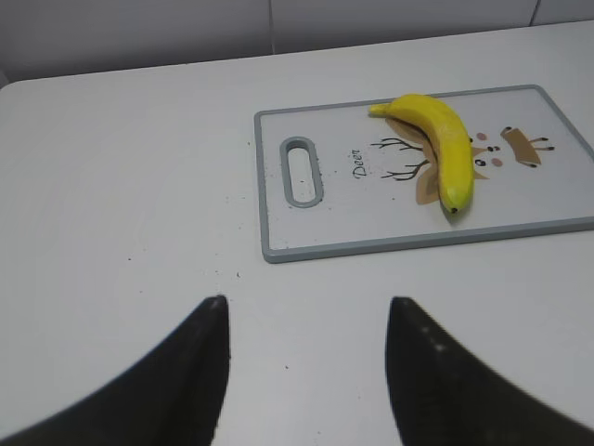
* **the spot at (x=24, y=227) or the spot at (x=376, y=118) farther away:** spot at (x=376, y=118)
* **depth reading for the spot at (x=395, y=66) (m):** 0.611
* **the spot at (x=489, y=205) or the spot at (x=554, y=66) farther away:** spot at (x=554, y=66)
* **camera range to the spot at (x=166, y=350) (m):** 0.089
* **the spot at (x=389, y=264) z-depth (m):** 0.408
